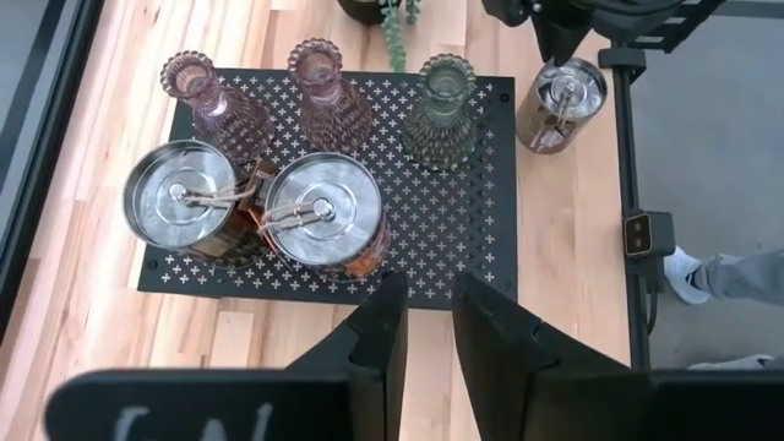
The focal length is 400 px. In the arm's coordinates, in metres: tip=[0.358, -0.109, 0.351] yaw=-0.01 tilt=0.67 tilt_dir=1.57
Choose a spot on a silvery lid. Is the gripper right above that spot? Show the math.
Silvery lid: at (184, 169)
Spot straight below the gripper: (410, 342)
Error right in the image ~ -0.156 m
Error up in the image ~ 0.105 m
Image right, in the arm's axes = (cos(yaw), sin(yaw)) = (cos(-0.01), sin(-0.01)) = (1.000, -0.010)
Image up, in the arm's axes = (-sin(yaw), cos(yaw)) = (0.010, 1.000)
Move = error right * image right + error up * image up = -0.156 * (1.000, -0.010) + 0.105 * (0.010, 1.000) = (-0.155, 0.107) m
Goal = tip + move = (0.358, -0.109) + (-0.155, 0.107) = (0.203, -0.002) m
Distance to move = sqrt((-0.155)**2 + 0.107**2) = 0.188 m
Lined up (within 0.02 m)? 0.188 >= 0.02, so no
